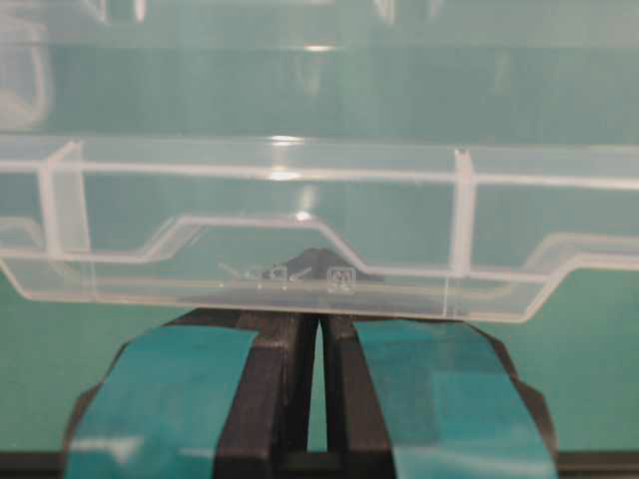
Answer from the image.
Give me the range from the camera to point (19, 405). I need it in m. 0.298
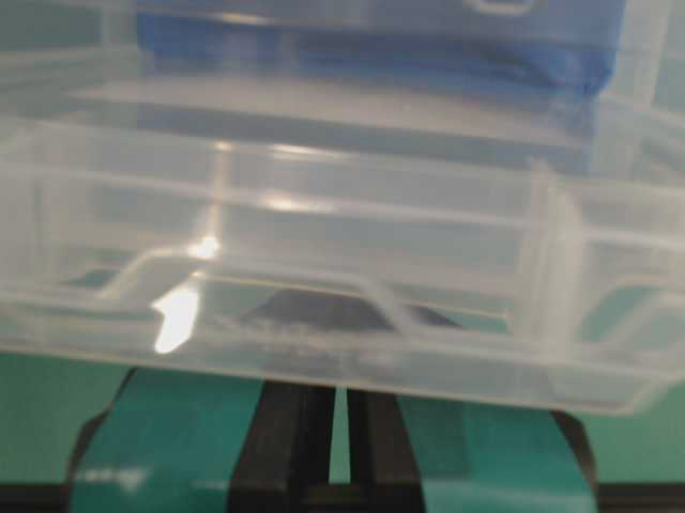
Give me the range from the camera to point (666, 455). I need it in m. 0.258
